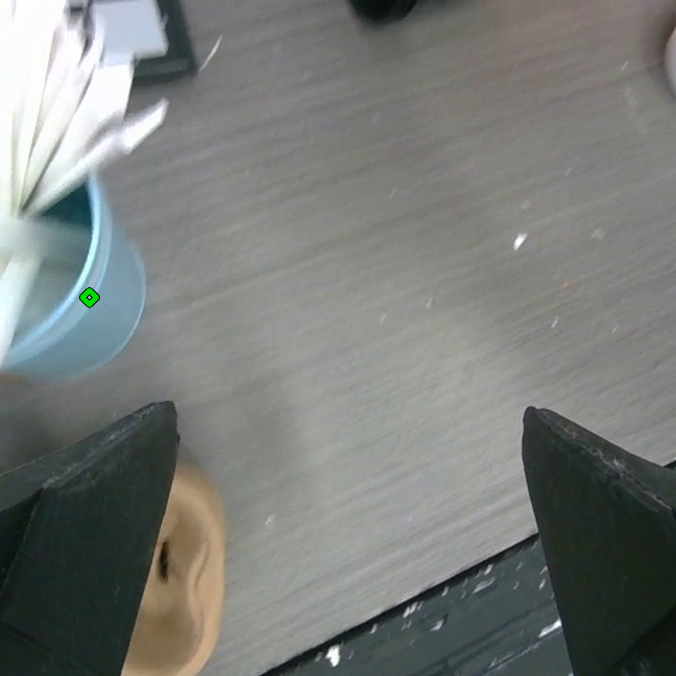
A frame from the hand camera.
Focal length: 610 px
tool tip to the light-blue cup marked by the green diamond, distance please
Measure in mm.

130

